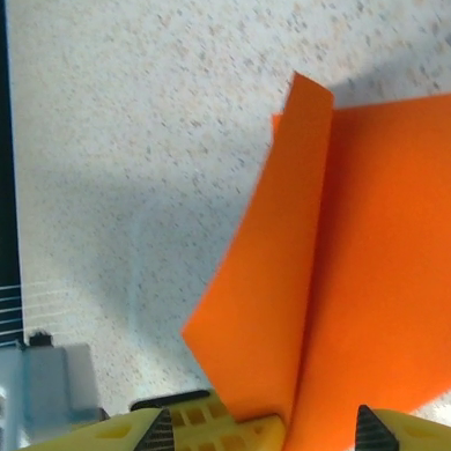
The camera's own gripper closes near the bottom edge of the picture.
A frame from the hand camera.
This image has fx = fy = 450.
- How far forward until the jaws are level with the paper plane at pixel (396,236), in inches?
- ~3.7 inches
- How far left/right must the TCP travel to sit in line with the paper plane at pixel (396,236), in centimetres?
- Right: 5.2 centimetres
